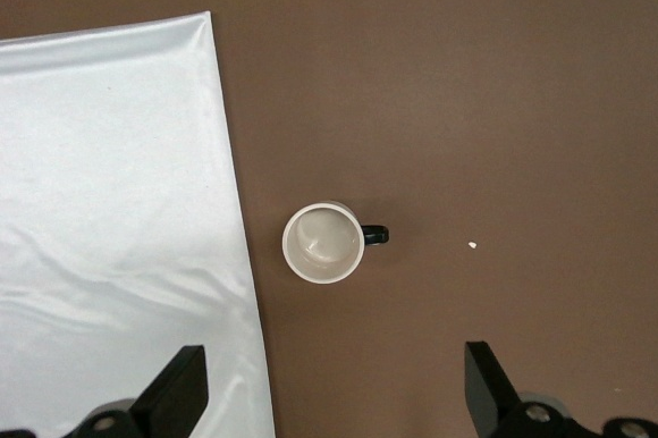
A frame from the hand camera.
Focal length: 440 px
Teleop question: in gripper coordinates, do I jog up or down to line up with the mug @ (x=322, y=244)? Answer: down
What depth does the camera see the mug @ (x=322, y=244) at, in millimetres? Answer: 586 millimeters
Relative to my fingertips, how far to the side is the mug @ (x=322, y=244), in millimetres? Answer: left 42 millimeters
